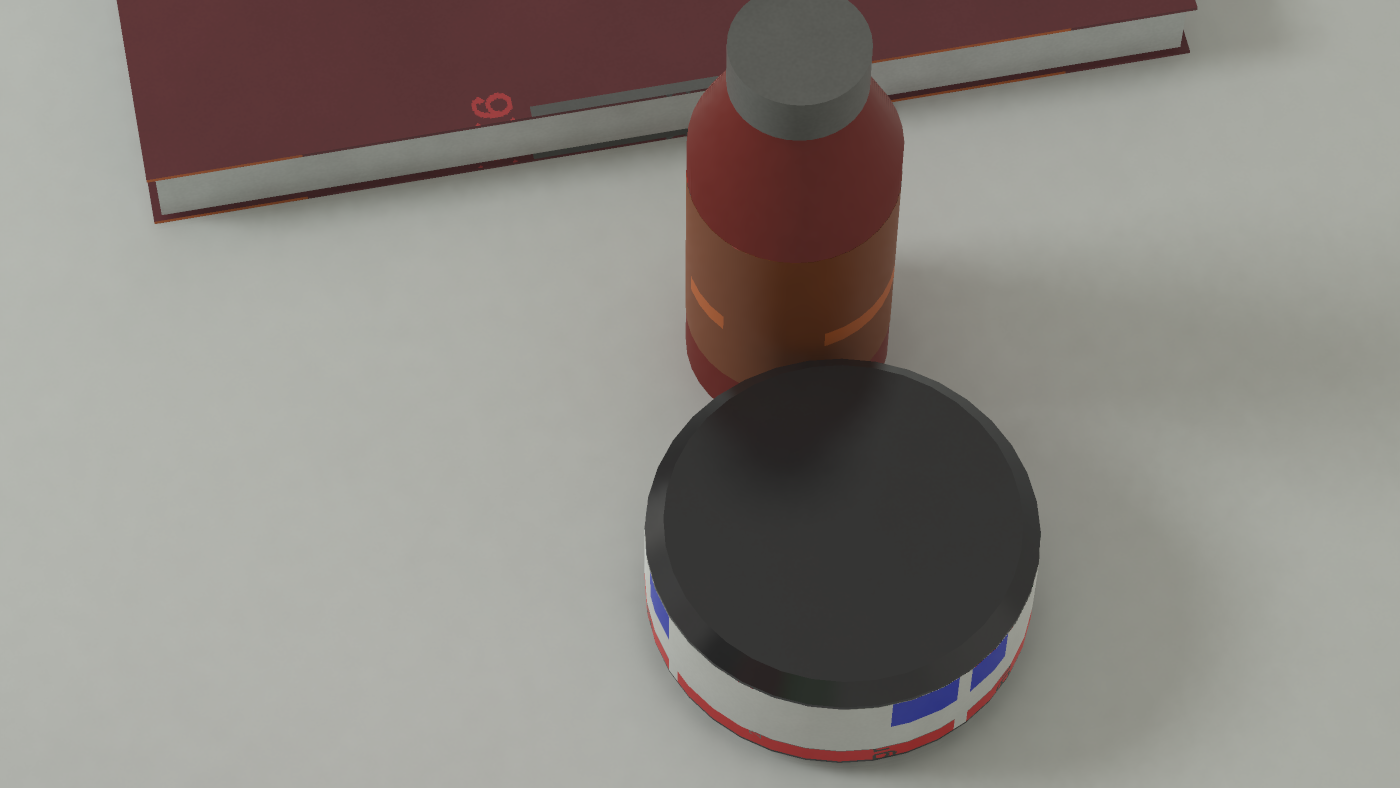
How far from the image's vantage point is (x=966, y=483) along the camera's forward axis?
95.6cm

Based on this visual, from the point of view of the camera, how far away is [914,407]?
3.168ft

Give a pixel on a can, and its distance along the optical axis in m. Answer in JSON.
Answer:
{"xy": [840, 560], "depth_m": 0.947}

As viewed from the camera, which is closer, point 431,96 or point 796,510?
point 796,510

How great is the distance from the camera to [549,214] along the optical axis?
3.384 ft

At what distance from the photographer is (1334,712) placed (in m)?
0.968

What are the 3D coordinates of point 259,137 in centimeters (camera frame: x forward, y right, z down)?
(101.9, -10.1, -5.9)

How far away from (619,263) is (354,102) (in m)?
0.071

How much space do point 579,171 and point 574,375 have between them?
0.055m

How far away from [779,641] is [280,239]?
0.170m

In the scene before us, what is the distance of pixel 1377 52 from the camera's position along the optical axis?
1056 mm

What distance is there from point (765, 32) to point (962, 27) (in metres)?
0.131

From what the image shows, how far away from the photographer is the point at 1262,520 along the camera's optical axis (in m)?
0.992

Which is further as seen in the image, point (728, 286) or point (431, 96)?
point (431, 96)

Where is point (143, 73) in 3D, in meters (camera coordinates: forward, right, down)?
(1.028, -0.128, -0.074)

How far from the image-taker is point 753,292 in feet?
3.137

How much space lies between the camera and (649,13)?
40.84 inches

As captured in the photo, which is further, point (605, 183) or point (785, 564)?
point (605, 183)
